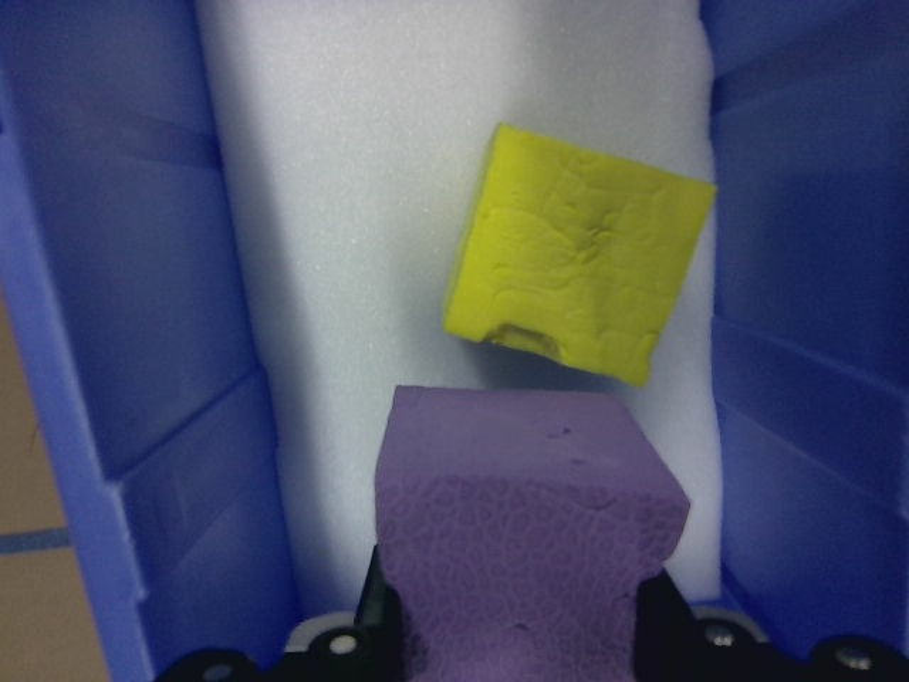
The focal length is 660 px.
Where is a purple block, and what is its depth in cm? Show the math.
Position in the image: (529, 505)
Edge pixels: (378, 534), (679, 534)
Apparent span = 679 - 378 = 301 px
True span ≈ 5.9 cm
Depth = focal length · true span / apparent span = 660 · 5.9 / 301 = 12.9 cm
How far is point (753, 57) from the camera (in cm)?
19.8
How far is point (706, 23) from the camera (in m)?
0.222
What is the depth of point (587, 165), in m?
0.181
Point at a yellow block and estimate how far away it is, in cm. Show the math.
Position in the image: (583, 237)
Edge pixels: (548, 356), (607, 156)
Apparent span = √((607 - 548)² + (356 - 156)²) = 209 px
True span ≈ 5.8 cm
Depth = focal length · true span / apparent span = 660 · 5.8 / 209 = 18.3 cm
